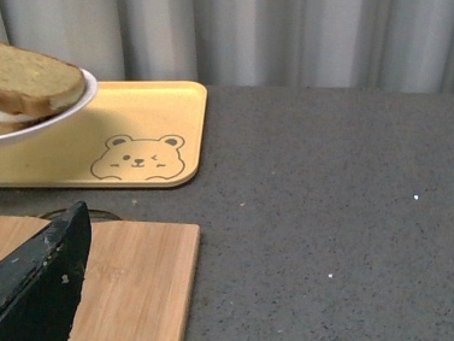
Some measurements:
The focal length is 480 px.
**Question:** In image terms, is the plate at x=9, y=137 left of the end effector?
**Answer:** yes

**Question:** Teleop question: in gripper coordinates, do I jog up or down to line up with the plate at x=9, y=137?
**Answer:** down

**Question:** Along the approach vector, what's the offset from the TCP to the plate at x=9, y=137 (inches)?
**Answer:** 10.6

